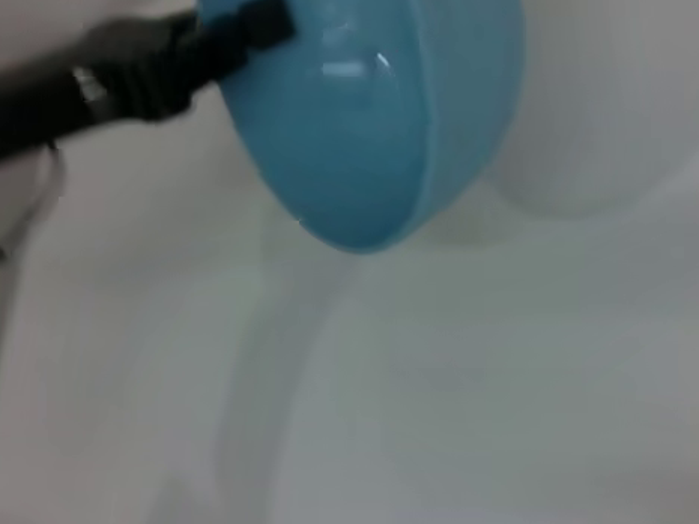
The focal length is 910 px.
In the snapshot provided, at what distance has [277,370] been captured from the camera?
1.652ft

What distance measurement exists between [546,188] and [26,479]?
480 millimetres

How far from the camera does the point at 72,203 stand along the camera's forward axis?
0.747 metres

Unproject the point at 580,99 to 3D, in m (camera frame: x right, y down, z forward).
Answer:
(0.100, -0.070, 0.393)

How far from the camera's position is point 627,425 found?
0.339 metres

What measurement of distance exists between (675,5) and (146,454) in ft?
1.324

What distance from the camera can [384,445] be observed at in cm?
43.2

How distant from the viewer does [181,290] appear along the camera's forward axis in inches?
23.50

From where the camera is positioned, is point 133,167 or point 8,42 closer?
point 133,167

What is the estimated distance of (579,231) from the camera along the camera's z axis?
37.6 centimetres

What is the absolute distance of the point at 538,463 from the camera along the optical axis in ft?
1.198

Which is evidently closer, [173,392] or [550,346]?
[550,346]

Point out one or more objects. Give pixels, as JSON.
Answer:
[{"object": "bowl", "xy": [367, 99]}]

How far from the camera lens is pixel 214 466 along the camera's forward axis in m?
0.526

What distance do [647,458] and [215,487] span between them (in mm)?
272

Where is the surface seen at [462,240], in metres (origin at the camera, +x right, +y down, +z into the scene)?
(0.053, -0.010, 0.425)

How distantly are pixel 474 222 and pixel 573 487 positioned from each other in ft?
0.432

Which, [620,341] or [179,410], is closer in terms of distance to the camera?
[620,341]
